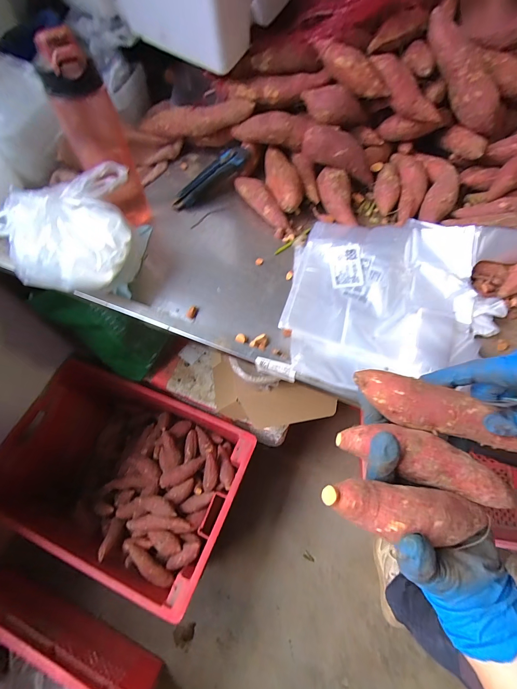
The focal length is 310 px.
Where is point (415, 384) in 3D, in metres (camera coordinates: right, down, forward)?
(0.122, 0.031, 0.243)

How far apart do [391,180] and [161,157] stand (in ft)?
1.34

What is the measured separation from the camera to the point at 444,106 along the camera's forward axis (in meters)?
0.49

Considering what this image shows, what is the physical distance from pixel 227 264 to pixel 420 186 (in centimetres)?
33.0

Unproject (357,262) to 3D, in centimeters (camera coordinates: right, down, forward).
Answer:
(13.7, -11.3, 43.3)

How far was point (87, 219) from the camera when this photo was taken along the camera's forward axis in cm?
39.1

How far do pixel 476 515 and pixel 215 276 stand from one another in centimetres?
39.3

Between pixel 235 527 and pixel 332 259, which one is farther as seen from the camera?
pixel 235 527

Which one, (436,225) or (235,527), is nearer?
(436,225)

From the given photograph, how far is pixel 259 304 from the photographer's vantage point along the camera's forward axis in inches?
17.12

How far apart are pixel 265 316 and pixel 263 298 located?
0.03 metres

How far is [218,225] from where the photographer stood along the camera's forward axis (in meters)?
0.51

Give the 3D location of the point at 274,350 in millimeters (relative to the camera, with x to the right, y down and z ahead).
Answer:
(20, 8, 397)

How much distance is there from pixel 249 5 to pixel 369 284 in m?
0.45

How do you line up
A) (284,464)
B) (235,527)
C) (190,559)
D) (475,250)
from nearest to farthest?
(475,250) < (190,559) < (235,527) < (284,464)

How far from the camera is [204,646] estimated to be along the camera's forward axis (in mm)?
858

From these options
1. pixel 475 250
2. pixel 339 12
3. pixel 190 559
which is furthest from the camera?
pixel 190 559

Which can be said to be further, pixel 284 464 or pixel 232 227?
pixel 284 464

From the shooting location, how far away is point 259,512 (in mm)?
1012

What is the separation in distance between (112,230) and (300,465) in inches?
37.90

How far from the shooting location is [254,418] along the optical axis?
2.493ft

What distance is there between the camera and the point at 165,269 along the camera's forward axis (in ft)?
1.56

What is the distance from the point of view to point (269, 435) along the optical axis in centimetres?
86.1
